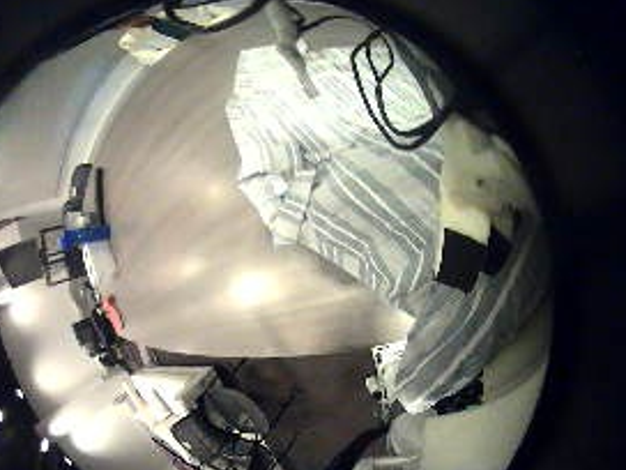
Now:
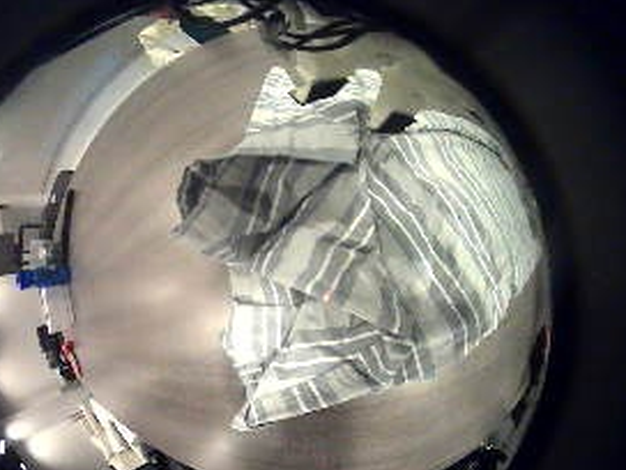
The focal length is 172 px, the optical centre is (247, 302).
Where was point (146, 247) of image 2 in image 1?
[183, 163]
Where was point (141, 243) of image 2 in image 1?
[179, 162]
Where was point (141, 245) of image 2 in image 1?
[179, 163]
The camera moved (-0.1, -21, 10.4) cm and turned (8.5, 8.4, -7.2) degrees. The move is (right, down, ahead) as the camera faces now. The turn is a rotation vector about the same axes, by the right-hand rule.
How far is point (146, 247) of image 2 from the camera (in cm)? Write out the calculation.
Same point in image 1: (183, 163)
Lens distortion: too large to triangulate
Depth by eye ≈ 23.7 cm
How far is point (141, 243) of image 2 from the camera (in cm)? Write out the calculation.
Same point in image 1: (179, 162)
Lens distortion: too large to triangulate
Depth by eye ≈ 24.1 cm
